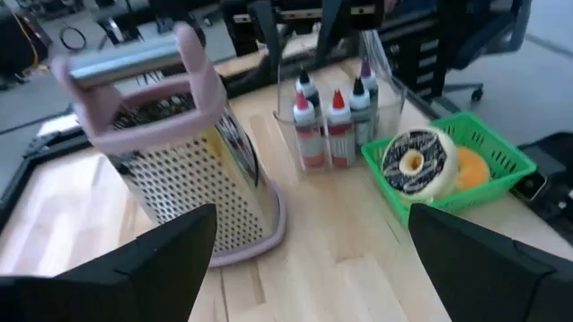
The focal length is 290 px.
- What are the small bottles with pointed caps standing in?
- A clear container
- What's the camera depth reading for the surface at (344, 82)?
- 58.5 cm
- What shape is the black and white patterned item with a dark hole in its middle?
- Round, like a donut
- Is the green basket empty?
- No, there are round items in the green basket.
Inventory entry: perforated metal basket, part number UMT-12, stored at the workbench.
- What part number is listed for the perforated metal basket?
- The part number listed is UMT-12.
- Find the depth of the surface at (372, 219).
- 36.2 cm
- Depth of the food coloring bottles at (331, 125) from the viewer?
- 37.8 cm
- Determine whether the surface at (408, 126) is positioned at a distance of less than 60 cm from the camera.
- yes
